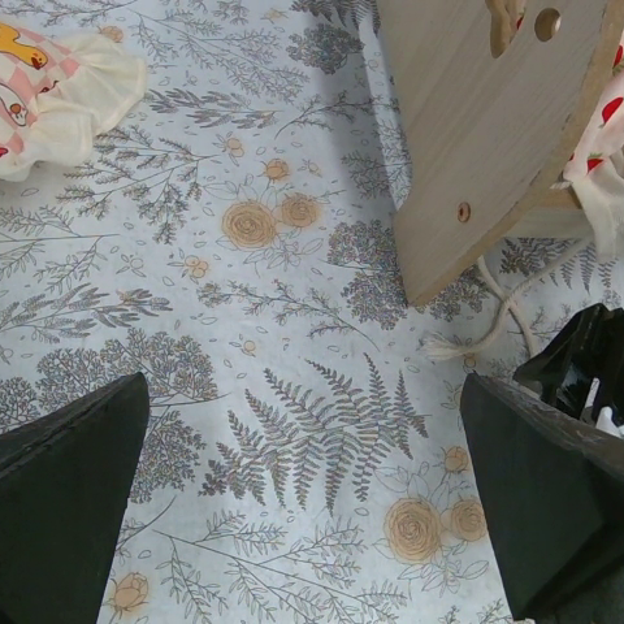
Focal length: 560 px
In the camera image, which side of the hand is the floral cloth near x=186, y=260 on: right or left?
A: right
B: left
=> B
Imagine someone sliding the floral cloth near x=186, y=260 over to the pale fringe near x=442, y=350. Right or left, in the image?
A: right
B: left
=> A
Is advancing the gripper 0.07 m too little to take its fingertips up to the pale fringe near x=442, y=350?
A: No
B: Yes
=> B
